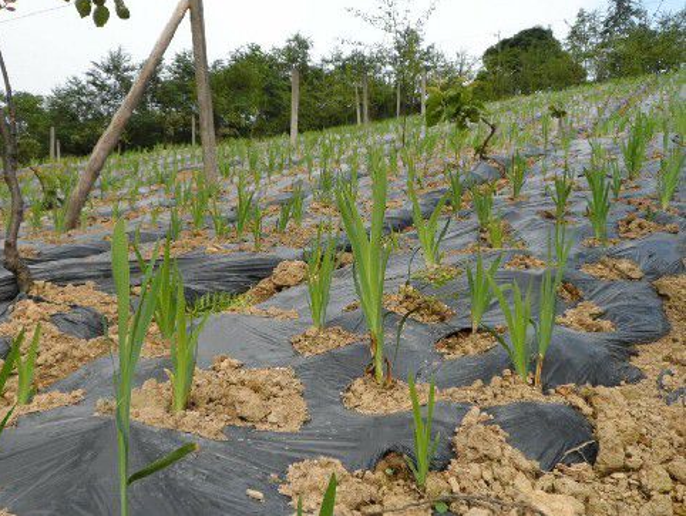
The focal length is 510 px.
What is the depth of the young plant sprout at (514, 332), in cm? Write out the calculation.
Edges: (509, 284), (525, 380)
Real span: about 22.9 cm
Span in the image = sqrt((525 - 509)^2 + (380 - 284)^2) = 97 px
Depth = focal length * real span / span in the image = 510 * 22.9 / 97 = 120.4 cm
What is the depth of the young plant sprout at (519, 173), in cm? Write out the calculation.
Edges: (524, 157), (512, 199)
Real span: about 28.4 cm
Span in the image = sqrt((524 - 512)^2 + (199 - 157)^2) = 44 px
Depth = focal length * real span / span in the image = 510 * 28.4 / 44 = 329.2 cm
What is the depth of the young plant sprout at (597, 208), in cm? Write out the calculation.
Edges: (596, 166), (600, 241)
Real span: about 33.1 cm
Span in the image = sqrt((600 - 596)^2 + (241 - 166)^2) = 75 px
Depth = focal length * real span / span in the image = 510 * 33.1 / 75 = 225.1 cm
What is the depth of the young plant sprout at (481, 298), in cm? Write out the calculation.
Edges: (484, 260), (472, 330)
Real span: about 20.0 cm
Span in the image = sqrt((484 - 472)^2 + (330 - 260)^2) = 71 px
Depth = focal length * real span / span in the image = 510 * 20.0 / 71 = 143.7 cm
